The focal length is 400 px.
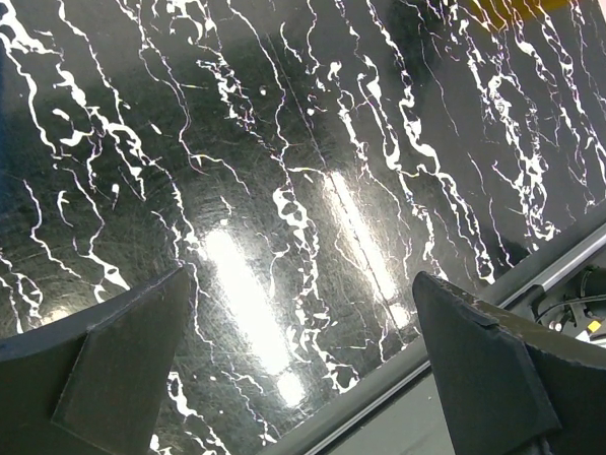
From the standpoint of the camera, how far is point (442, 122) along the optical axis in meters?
0.443

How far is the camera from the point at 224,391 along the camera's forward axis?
0.336 metres

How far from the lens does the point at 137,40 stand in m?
0.329

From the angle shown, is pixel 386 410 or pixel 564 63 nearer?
pixel 386 410

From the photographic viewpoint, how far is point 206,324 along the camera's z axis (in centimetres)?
33.5

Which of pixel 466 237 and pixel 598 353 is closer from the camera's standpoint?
pixel 598 353

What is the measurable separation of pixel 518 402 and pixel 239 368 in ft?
0.971

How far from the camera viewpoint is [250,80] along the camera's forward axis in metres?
0.363

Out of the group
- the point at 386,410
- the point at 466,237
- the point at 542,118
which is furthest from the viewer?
the point at 542,118

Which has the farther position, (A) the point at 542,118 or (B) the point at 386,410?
(A) the point at 542,118

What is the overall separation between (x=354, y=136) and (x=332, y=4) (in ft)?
0.447

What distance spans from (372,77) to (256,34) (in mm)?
126

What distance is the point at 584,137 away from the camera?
1.752 feet

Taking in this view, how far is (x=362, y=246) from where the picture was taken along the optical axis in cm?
39.6

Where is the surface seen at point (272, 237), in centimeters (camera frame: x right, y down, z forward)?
(-2.8, 0.9, 36.1)

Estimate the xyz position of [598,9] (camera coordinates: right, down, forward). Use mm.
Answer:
(424, -312, 563)

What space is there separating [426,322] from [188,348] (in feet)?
0.804

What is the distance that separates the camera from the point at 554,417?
66 mm

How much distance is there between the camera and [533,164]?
0.494 meters

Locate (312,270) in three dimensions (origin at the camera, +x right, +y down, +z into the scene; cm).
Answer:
(0.9, 4.1, 37.4)

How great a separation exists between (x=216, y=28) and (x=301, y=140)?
4.89 inches

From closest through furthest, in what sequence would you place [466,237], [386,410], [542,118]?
[386,410] < [466,237] < [542,118]

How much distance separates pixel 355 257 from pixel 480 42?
311 mm
